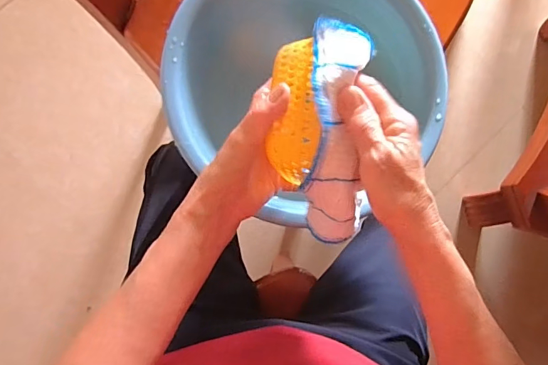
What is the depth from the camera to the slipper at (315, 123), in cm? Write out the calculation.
Edge pixels: (336, 19), (318, 240)
True size across the line of sight ≈ 17.7 cm
Apparent size = √((336 − 318)² + (240 − 19)²) = 222 px
Focal length ≈ 410 px
Depth = focal length × true size ÷ apparent size = 410 × 17.7 ÷ 222 = 32.7 cm
